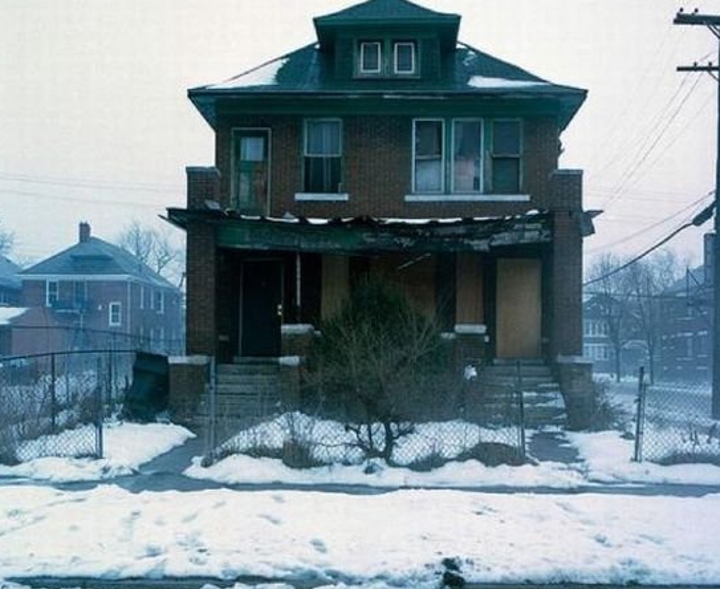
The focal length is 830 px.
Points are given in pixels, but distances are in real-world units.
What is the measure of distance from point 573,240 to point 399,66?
659cm

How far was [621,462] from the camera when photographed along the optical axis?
447 inches

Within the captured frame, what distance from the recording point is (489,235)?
16.9m

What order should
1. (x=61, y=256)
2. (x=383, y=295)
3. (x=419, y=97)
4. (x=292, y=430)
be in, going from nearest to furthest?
(x=292, y=430)
(x=383, y=295)
(x=419, y=97)
(x=61, y=256)

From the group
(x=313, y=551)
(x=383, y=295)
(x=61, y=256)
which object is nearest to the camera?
(x=313, y=551)

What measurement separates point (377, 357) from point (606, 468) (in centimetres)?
344

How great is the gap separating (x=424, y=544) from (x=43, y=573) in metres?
3.20

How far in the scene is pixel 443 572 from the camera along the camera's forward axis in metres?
6.66

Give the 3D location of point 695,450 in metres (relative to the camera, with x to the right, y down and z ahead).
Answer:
(4.73, 2.19, 11.57)

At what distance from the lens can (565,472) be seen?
10.7 m

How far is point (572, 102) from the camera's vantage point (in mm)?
19219

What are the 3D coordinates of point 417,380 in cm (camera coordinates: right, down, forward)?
(86, 129, 1251)

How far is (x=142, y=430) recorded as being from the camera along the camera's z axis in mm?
14484

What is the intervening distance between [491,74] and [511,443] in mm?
11729

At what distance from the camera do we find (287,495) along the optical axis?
9451mm

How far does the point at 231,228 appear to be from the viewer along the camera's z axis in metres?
17.0

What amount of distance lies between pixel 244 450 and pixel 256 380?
5.76 meters

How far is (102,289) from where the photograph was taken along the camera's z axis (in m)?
53.4

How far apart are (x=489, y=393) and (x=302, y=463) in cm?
605

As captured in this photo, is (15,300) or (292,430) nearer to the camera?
(292,430)

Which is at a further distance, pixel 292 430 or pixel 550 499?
pixel 292 430

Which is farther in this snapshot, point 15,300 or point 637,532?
point 15,300

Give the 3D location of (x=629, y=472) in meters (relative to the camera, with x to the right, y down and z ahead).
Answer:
(3.52, 2.33, 10.76)
